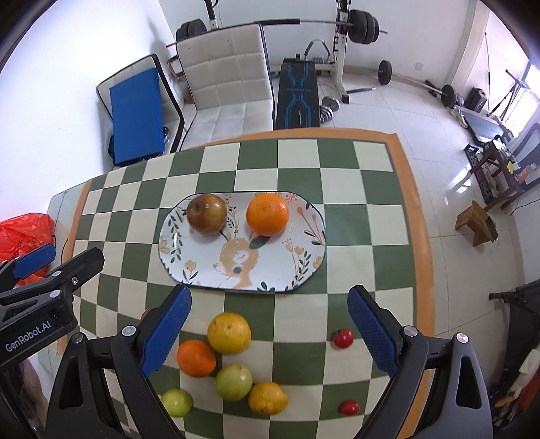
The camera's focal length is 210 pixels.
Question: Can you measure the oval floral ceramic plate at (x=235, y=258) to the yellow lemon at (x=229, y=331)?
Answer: about 11.8 cm

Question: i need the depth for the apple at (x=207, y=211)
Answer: about 29.3 cm

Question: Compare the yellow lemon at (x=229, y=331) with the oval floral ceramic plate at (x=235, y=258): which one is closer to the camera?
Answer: the yellow lemon

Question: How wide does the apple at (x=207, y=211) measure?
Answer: about 6.2 cm

